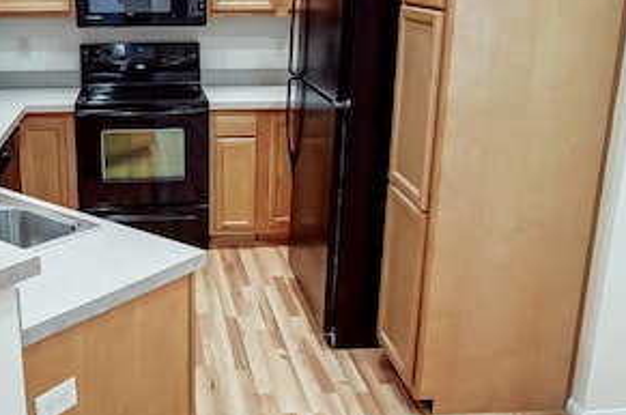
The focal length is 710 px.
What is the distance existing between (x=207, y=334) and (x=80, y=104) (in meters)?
1.56

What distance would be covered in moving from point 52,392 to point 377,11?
1.98 meters

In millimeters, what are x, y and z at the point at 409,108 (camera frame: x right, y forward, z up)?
(347, 2723, 372)

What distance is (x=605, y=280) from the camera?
2.68m

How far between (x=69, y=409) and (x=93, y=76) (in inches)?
124

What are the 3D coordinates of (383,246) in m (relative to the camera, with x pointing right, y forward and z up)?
(0.29, 3.11, -0.16)

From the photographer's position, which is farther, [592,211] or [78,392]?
[592,211]

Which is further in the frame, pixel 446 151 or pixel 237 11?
pixel 237 11

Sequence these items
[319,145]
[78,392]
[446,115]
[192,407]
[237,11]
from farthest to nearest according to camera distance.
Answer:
[237,11] > [319,145] > [446,115] > [192,407] > [78,392]

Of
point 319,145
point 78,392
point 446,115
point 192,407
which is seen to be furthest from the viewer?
point 319,145

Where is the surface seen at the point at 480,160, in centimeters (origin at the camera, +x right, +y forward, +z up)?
(56, 253, 17)

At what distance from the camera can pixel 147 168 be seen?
400 cm

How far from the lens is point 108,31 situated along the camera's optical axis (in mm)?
4391

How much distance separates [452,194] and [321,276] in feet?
3.15

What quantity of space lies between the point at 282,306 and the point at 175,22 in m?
1.78

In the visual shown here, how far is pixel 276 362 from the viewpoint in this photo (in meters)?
3.11

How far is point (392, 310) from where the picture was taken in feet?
9.90

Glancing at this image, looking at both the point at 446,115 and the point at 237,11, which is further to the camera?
the point at 237,11

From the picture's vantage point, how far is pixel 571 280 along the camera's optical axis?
2.75m

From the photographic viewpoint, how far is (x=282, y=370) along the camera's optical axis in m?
3.05

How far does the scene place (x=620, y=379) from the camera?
2.83 meters

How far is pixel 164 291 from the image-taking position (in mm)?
1772

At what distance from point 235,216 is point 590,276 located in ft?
7.02
